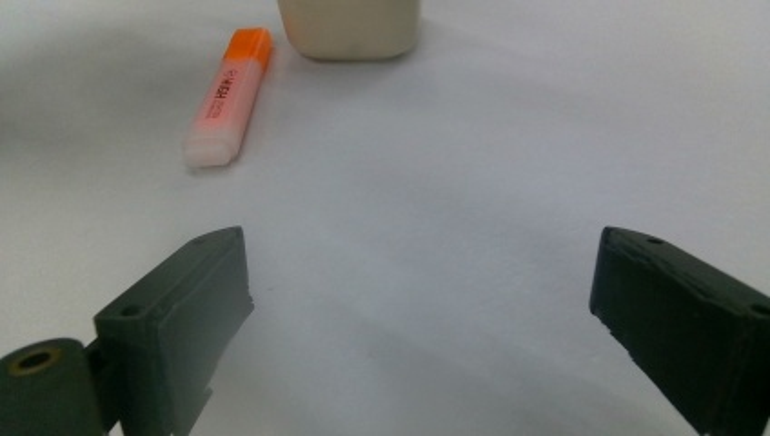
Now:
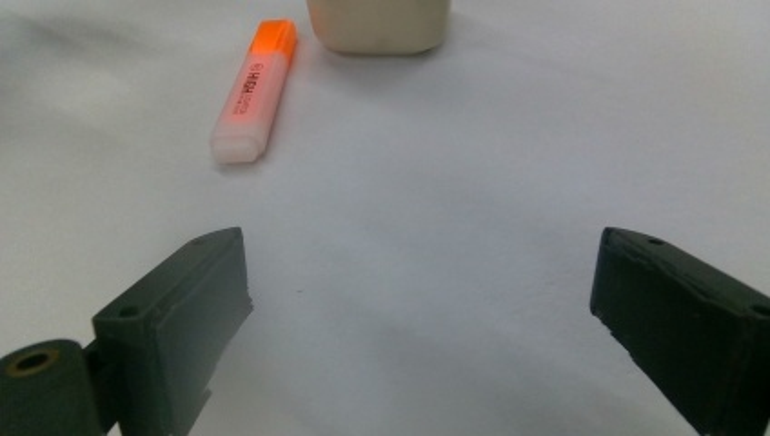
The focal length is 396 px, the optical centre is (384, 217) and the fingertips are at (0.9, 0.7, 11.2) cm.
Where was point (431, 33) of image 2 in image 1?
[403, 38]
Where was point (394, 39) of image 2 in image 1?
[368, 44]
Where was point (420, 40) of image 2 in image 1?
[393, 45]
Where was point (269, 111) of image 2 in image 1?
[243, 116]
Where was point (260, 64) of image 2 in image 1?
[234, 70]
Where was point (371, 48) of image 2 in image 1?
[344, 53]
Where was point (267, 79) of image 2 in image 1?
[241, 84]
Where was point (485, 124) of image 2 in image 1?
[457, 125]
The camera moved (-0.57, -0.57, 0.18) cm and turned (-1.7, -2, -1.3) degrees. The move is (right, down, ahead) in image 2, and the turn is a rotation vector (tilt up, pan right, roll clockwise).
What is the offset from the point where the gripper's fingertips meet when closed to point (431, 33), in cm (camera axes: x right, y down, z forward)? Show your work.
In image 1: (403, 38)
Lens distortion: small
With the camera's turn undone = (403, 38) rotated by (1.7, 2, 1.3) degrees = (422, 24)
Disparity in x = 422 − 431 = -9 px, too small to triangulate
Depth ≈ 21.9 cm
Right of the camera = (x − centre x) × depth ÷ focal length = (431 − 384) × 21.9 ÷ 396 = 2.6 cm
Down from the camera = (y − centre y) × depth ÷ focal length = (33 − 217) × 21.9 ÷ 396 = -10.2 cm
From the fingertips = (right, down, depth) − fingertips = (2.6, -10.2, 21.9) − (0.9, 0.7, 11.2) = (1.7, -10.9, 10.7) cm
If I closed now, would that point be between the fingertips? no
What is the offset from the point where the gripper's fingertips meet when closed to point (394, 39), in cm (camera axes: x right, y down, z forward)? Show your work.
In image 1: (368, 44)
Lens distortion: small
With the camera's turn undone = (368, 44) rotated by (1.7, 2, 1.3) degrees = (386, 30)
Disparity in y = 30 − 39 = -9 px, too small to triangulate
Depth ≈ 21.9 cm
Right of the camera = (x − centre x) × depth ÷ focal length = (394 − 384) × 21.9 ÷ 396 = 0.6 cm
Down from the camera = (y − centre y) × depth ÷ focal length = (39 − 217) × 21.9 ÷ 396 = -9.8 cm
From the fingertips = (right, down, depth) − fingertips = (0.6, -9.8, 21.9) − (0.9, 0.7, 11.2) = (-0.3, -10.5, 10.7) cm
If I closed now, would that point be between the fingertips? no
